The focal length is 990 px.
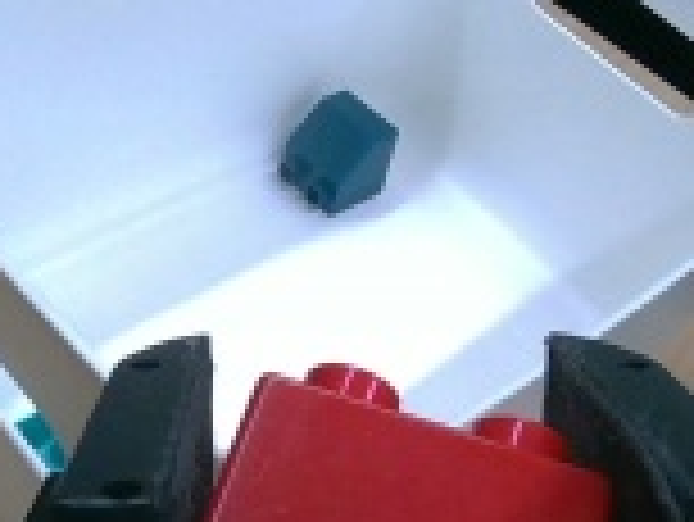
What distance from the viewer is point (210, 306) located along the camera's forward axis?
35.0 cm

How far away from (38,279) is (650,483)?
0.941 ft

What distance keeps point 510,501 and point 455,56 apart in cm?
33.4

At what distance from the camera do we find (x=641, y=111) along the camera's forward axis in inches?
14.14

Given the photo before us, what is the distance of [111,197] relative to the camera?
35.4 centimetres

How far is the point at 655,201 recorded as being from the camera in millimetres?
366

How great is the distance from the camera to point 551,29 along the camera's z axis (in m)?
0.372

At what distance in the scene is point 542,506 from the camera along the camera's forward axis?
0.281ft

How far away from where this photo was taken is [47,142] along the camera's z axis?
31.5 centimetres

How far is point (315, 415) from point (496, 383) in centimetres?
28.1

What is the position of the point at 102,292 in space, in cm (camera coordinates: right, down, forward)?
(-8.5, 1.1, 33.9)

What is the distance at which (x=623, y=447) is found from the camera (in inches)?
3.33

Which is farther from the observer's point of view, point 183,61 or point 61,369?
point 183,61

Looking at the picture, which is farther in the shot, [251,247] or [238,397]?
[251,247]

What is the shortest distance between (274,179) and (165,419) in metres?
0.320

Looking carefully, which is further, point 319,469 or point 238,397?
point 238,397

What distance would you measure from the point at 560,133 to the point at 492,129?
0.031 m

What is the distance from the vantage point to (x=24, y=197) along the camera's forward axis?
0.322 m

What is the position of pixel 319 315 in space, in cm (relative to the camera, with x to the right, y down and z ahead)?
(-1.0, 2.1, 36.2)

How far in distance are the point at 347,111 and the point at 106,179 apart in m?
0.099

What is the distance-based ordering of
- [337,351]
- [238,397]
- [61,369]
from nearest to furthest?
[61,369]
[238,397]
[337,351]

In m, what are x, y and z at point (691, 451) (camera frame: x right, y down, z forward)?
(0.028, 0.015, 0.080)

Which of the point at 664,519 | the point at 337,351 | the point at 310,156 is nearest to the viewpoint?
the point at 664,519
